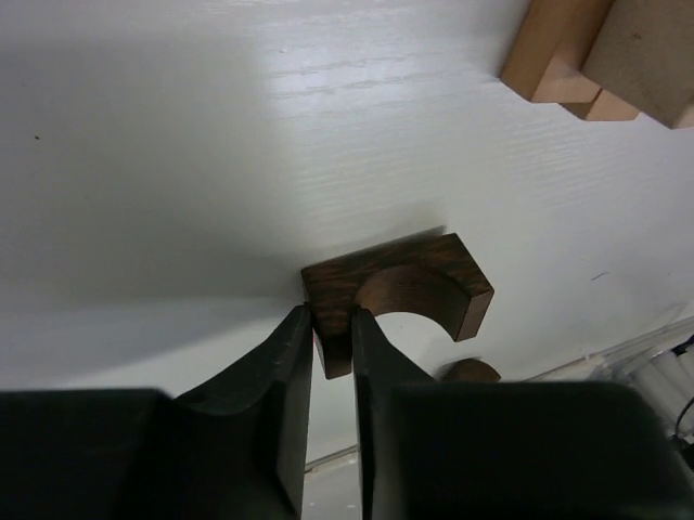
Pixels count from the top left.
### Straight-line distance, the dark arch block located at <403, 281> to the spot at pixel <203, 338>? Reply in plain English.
Straight-line distance, the dark arch block located at <403, 281> to the spot at pixel <203, 338>: 7.5 cm.

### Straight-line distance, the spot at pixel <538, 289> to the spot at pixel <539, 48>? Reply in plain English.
Straight-line distance, the spot at pixel <538, 289> to the spot at pixel <539, 48>: 15.6 cm.

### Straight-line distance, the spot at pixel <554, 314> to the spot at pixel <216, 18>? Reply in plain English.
Straight-line distance, the spot at pixel <554, 314> to the spot at pixel <216, 18>: 26.0 cm.

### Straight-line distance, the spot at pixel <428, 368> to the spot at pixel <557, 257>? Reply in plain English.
Straight-line distance, the spot at pixel <428, 368> to the spot at pixel <557, 257>: 9.8 cm.

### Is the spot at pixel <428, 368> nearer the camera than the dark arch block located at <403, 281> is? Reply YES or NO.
NO.

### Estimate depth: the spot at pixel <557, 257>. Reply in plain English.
The spot at pixel <557, 257> lies at roughly 21.6 cm from the camera.

